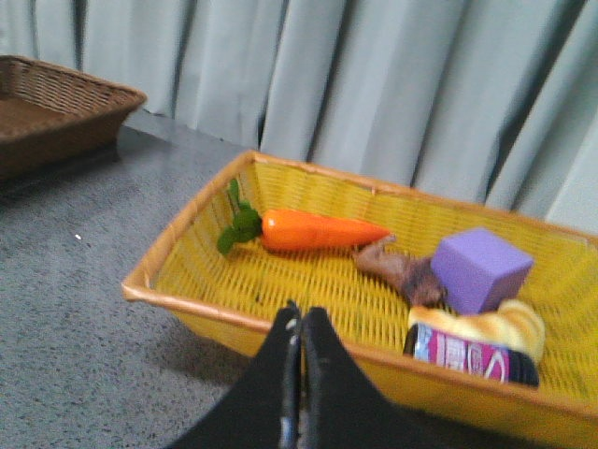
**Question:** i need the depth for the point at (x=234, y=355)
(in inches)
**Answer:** Approximately 12.9 in

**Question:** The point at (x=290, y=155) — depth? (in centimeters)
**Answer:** Approximately 71.4 cm

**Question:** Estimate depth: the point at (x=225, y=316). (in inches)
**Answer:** Approximately 10.5 in

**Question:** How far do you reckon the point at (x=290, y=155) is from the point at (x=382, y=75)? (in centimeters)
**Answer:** Approximately 18.5 cm

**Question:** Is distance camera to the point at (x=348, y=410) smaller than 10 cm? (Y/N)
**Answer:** Y

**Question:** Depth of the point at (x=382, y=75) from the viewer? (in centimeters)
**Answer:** Approximately 62.3 cm

